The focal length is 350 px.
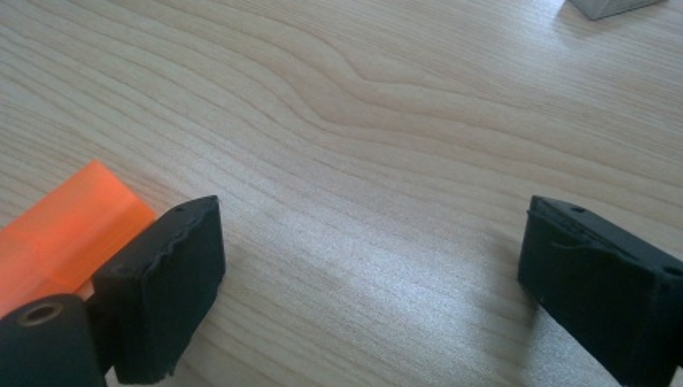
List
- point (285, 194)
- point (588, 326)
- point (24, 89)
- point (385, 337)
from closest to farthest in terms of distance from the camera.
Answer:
point (588, 326) → point (385, 337) → point (285, 194) → point (24, 89)

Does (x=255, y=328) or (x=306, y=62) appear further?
(x=306, y=62)

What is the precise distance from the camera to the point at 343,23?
0.151 metres

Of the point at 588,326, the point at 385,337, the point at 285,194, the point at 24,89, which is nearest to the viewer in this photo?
the point at 588,326

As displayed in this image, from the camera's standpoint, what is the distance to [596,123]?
0.125 metres

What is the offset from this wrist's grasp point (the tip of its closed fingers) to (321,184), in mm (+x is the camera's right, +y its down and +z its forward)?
(-15, -11, 1)

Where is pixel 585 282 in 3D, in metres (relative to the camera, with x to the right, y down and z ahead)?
(0.049, 0.018, 0.070)

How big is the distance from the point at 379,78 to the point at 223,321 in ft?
0.331

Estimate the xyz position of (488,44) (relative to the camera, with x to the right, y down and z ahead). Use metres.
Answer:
(0.062, -0.062, 0.144)

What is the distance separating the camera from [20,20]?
6.01 inches

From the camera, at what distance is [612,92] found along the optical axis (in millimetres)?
131

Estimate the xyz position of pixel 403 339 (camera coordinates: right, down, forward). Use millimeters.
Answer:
(17, 38, 91)

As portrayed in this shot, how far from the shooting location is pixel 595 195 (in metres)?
0.111

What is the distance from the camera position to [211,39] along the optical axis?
5.75 inches

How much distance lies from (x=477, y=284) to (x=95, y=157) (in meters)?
0.130

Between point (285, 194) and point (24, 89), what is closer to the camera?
point (285, 194)

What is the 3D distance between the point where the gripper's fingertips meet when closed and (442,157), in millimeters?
33

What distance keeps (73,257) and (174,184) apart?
0.115 feet

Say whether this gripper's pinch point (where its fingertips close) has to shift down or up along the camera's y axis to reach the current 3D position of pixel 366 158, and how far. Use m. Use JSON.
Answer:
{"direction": "up", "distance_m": 0.020}

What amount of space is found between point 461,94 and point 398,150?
1.43 inches

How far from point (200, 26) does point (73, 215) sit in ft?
0.323

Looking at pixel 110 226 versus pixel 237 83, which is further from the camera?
pixel 237 83

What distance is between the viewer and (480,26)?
0.490 ft

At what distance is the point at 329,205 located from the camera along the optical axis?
110mm

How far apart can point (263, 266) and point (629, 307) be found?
0.272ft

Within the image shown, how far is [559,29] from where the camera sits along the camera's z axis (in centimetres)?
14.8

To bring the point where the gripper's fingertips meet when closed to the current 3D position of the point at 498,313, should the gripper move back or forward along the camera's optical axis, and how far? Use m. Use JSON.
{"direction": "back", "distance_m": 0.018}
